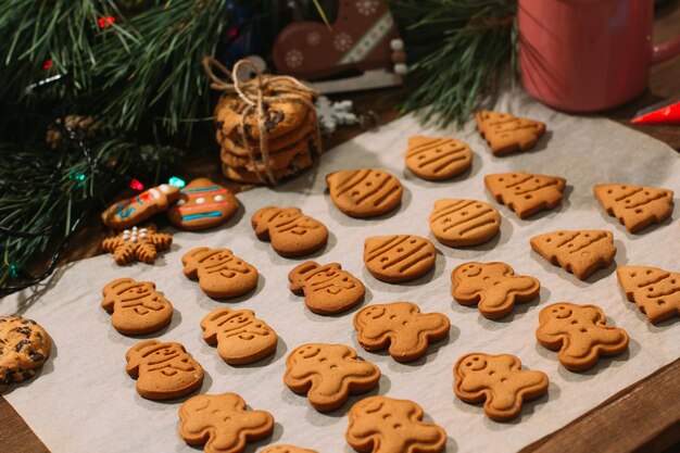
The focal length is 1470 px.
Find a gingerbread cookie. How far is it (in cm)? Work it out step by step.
Location: (328, 374)
Endpoints: (286, 370), (379, 379)
Apparent size = √((379 − 286)² + (379 − 370)²) = 93 px
Real size ≈ 6.2 cm
Depth = focal length × real size / apparent size = 1470 × 6.2 / 93 = 98.0 cm
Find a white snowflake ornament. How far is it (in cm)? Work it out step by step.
Location: (334, 114)
Endpoints: (316, 109), (357, 120)
Apparent size = √((357 − 316)² + (120 − 109)²) = 42 px
Real size ≈ 3.5 cm
Depth = focal length × real size / apparent size = 1470 × 3.5 / 42 = 122.5 cm
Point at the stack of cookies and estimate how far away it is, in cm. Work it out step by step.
Location: (278, 136)
Endpoints: (221, 146), (317, 126)
Apparent size = √((317 − 221)² + (146 − 126)²) = 98 px
Real size ≈ 7.7 cm
Depth = focal length × real size / apparent size = 1470 × 7.7 / 98 = 115.5 cm
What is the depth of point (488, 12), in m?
1.24
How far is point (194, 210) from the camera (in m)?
1.13
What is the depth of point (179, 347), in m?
1.02
